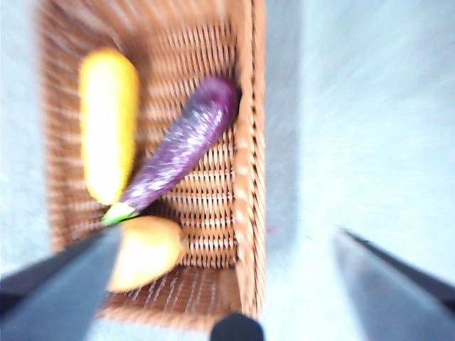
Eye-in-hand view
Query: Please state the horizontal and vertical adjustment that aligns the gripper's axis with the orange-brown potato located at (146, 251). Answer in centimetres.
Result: left 7.1 centimetres / down 8.4 centimetres
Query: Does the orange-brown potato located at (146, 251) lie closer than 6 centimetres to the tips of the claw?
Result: no
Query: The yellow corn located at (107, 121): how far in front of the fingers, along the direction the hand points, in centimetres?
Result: 16.0 centimetres
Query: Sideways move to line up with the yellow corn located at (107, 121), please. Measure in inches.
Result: left 4.1 inches
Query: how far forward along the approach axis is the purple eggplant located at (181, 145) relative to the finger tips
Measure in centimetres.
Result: 14.8 centimetres
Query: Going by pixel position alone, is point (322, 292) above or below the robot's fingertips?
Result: below
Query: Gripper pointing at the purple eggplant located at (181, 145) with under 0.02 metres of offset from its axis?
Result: no
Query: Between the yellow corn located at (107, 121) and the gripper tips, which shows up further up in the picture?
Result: the yellow corn located at (107, 121)
